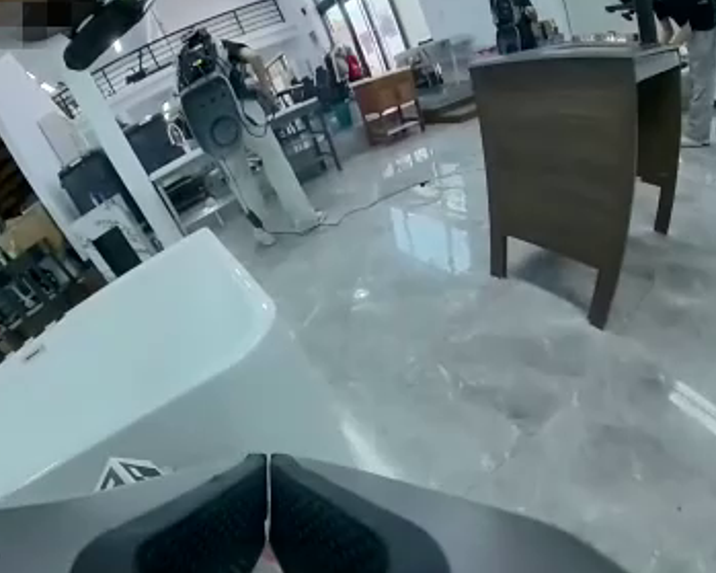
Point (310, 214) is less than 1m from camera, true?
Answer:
No
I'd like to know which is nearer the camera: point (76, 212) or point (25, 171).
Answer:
Point (25, 171)
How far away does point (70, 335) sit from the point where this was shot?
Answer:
0.68m
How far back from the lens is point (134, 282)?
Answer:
0.77m
